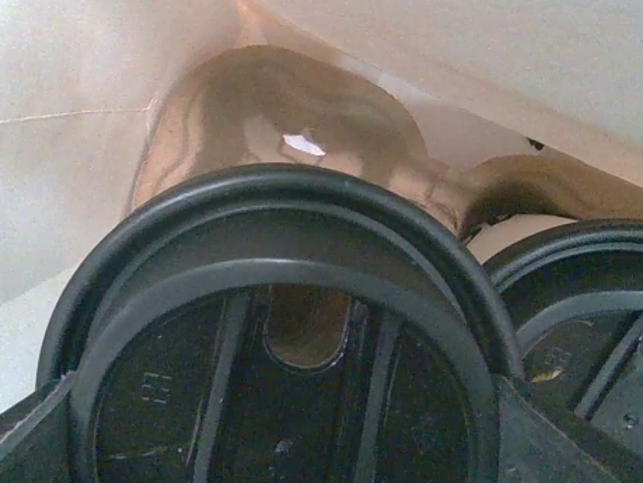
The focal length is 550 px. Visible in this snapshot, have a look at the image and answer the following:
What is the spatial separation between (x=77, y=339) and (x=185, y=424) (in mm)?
26

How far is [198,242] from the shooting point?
8.6 centimetres

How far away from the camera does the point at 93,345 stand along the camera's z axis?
80mm

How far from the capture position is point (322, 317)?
8.8cm

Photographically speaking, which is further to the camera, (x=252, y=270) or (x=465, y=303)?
(x=465, y=303)

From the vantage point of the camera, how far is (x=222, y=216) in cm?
9.2

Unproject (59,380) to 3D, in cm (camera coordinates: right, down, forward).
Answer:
(-4.3, 2.3, 8.6)

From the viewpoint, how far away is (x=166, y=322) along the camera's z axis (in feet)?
0.269

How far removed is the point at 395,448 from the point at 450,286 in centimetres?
2.9

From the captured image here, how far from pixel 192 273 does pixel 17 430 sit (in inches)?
1.22

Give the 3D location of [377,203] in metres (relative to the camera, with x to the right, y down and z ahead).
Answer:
(0.009, -0.007, 0.096)

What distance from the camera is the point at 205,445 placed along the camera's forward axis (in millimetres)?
85

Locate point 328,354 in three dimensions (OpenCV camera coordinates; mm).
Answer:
(1, 18, 89)

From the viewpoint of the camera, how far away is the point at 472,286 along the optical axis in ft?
0.322

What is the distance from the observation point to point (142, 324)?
0.079 metres

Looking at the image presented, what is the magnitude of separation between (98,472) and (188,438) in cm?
1.5

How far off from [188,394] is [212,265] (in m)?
0.022

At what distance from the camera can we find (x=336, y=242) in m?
0.086

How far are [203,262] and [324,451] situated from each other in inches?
1.48
